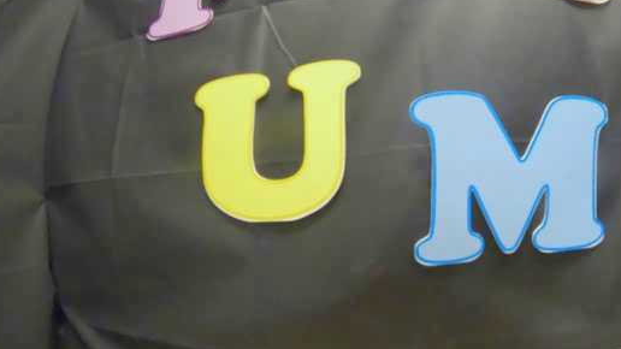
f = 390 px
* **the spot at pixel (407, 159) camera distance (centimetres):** 51.7
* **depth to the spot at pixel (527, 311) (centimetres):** 45.5
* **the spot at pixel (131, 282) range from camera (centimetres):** 63.3
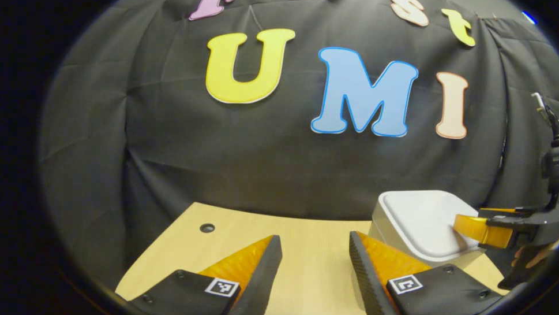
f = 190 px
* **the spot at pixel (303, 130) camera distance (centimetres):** 64.9
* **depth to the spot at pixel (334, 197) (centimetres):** 71.3
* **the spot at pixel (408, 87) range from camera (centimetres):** 53.1
